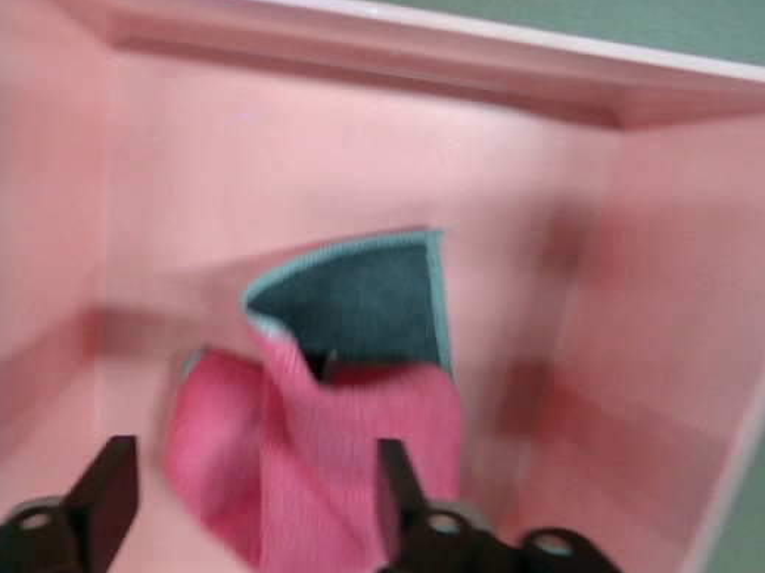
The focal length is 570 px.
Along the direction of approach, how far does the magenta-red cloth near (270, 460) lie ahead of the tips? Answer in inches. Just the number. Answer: 2.6
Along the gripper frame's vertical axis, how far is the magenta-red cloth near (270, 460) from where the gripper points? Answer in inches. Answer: down 1.3
